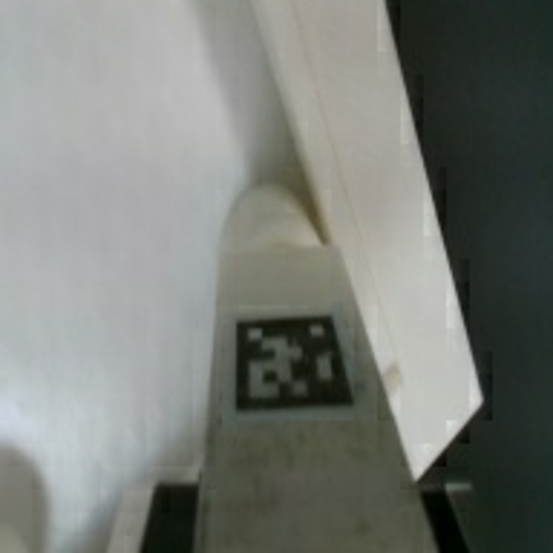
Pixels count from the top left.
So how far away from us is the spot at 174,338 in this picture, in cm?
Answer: ~15.0 cm
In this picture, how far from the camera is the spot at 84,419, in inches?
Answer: ~5.9 in
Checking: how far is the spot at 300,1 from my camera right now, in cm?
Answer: ~11.1 cm
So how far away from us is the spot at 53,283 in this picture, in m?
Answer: ~0.141 m
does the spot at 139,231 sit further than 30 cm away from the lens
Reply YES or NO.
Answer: NO
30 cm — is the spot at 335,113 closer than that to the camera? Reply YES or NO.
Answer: YES
